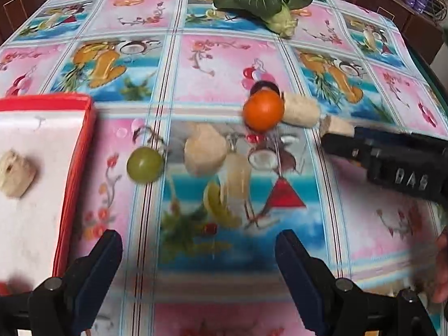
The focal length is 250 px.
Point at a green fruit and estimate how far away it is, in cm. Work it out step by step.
Position in the image: (145, 164)
Edge pixels: (126, 165), (163, 165)
Size in the image = 163 − 126 = 37 px
Real size ≈ 2.6 cm
Distance = focal length × real size ÷ size in the image = 250 × 2.6 ÷ 37 = 17.6 cm
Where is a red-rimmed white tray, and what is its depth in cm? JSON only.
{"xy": [1, 238], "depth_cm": 14.7}
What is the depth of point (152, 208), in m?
0.172
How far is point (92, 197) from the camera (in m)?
0.174
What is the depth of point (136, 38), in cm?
28.1
